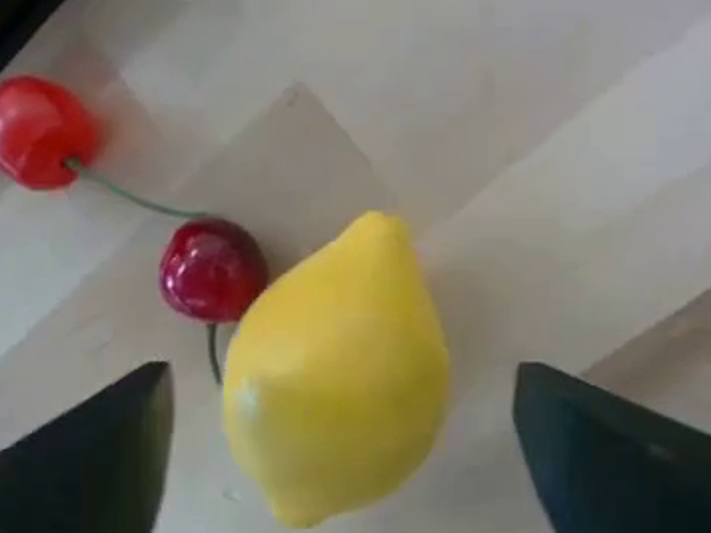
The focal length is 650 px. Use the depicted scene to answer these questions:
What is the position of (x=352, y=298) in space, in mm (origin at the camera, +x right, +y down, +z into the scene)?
(-1, 6, 115)

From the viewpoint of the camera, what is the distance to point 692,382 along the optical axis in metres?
0.137

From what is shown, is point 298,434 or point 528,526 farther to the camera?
point 528,526

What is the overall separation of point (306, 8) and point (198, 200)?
4.8cm

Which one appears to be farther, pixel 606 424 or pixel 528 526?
pixel 528 526

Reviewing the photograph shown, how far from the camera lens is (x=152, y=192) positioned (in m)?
0.151

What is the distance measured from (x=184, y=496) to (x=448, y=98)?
115 millimetres

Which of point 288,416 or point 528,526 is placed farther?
point 528,526

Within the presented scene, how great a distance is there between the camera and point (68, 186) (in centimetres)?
14.7

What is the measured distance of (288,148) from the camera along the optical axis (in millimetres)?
144

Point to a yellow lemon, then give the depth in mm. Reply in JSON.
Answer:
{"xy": [336, 366], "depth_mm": 111}

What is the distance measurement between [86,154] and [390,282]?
0.257ft

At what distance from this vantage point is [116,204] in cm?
15.3

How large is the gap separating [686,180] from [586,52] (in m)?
0.032

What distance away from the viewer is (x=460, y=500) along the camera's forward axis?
5.85 inches

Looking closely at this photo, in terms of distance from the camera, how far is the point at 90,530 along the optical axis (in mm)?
68

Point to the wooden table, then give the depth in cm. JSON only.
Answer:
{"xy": [704, 102], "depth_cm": 13.0}

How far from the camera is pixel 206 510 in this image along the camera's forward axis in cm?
16.0

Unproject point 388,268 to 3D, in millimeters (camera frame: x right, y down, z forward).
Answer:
(6, 0, 119)
